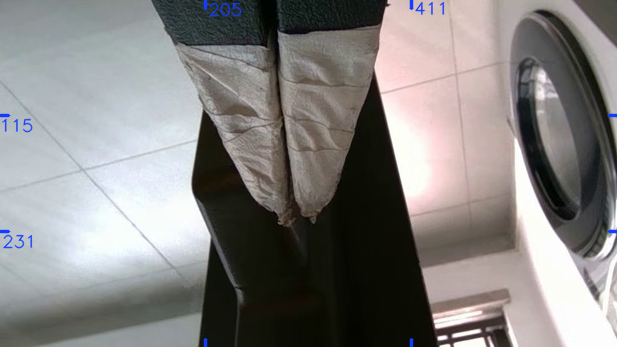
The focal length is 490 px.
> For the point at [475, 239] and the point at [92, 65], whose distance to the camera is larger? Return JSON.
{"answer": "point at [475, 239]"}
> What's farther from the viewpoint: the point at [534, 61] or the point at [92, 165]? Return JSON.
{"answer": "point at [92, 165]"}
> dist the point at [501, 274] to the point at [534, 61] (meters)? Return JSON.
{"answer_m": 1.11}
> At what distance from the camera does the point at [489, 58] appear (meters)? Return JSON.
{"answer_m": 1.37}
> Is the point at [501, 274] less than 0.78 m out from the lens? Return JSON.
{"answer": false}
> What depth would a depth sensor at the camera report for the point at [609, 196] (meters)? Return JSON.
{"answer_m": 0.73}
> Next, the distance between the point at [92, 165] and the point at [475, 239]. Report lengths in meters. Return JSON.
{"answer_m": 1.40}
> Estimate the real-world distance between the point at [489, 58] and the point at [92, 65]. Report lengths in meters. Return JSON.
{"answer_m": 1.10}
